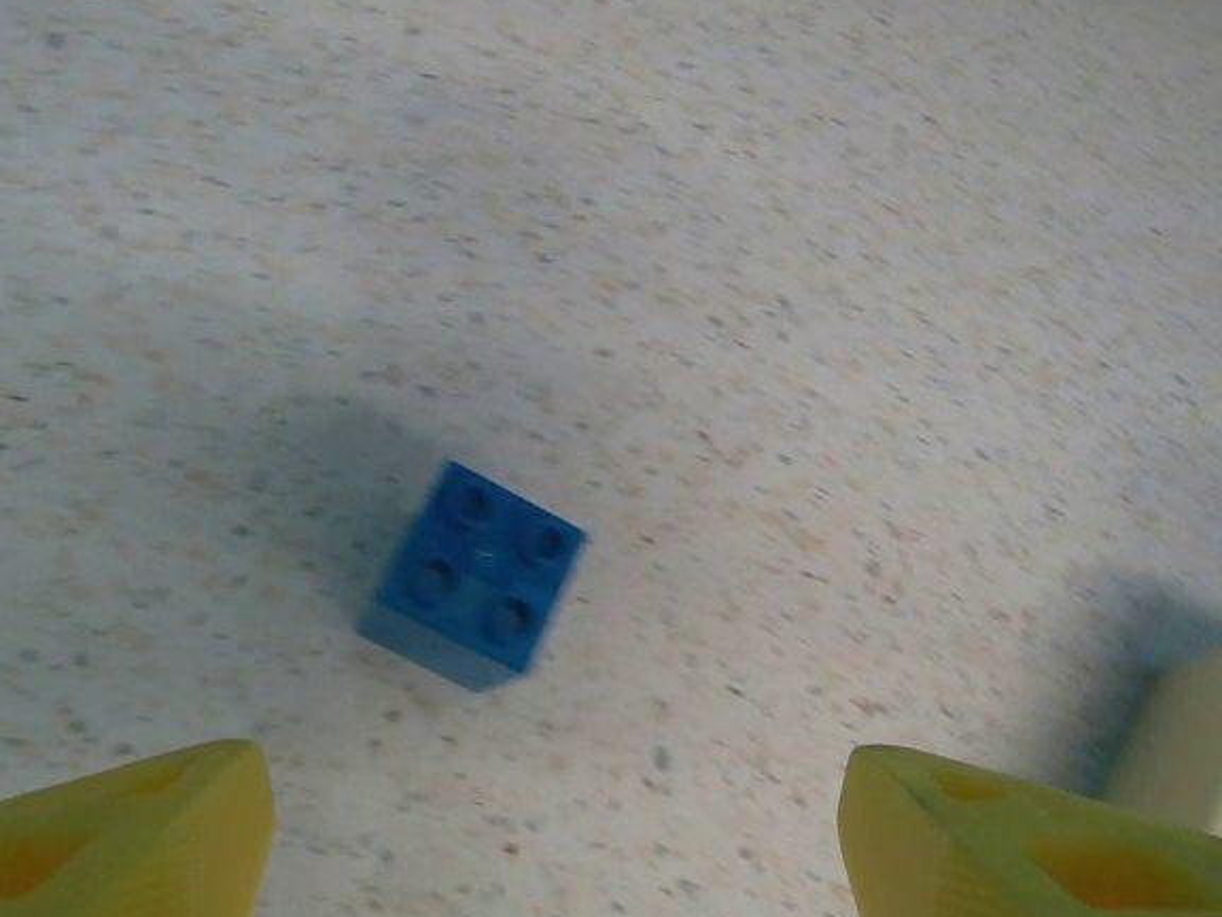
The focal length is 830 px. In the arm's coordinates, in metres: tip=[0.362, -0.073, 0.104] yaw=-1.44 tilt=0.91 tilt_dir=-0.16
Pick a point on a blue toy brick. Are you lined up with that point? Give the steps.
Blue toy brick: pixel (476, 572)
Going straight down, the gripper lands at: (407, 798)
Error right in the picture: about 0.003 m
Error up in the picture: about 0.039 m
Picture right, in the arm's axes = (cos(yaw), sin(yaw)) = (cos(-1.44), sin(-1.44)) = (0.130, -0.991)
Picture up, in the arm's axes = (-sin(yaw), cos(yaw)) = (0.991, 0.130)
Move = error right * picture right + error up * picture up = 0.003 * (0.130, -0.991) + 0.039 * (0.991, 0.130) = (0.039, 0.002) m
Goal = tip + move = (0.362, -0.073) + (0.039, 0.002) = (0.401, -0.071) m
Distance to move = sqrt(0.039^2 + 0.002^2) = 0.039 m
Lined up (within 0.02 m)? 0.039 >= 0.02, so no
